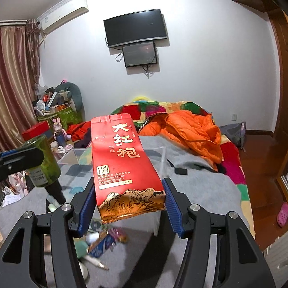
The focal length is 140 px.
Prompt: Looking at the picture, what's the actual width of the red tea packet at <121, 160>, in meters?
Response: about 0.05 m

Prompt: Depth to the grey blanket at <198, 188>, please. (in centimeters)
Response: about 25 cm

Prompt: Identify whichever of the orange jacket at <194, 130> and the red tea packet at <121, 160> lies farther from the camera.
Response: the orange jacket

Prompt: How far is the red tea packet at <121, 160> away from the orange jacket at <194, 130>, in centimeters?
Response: about 47 cm

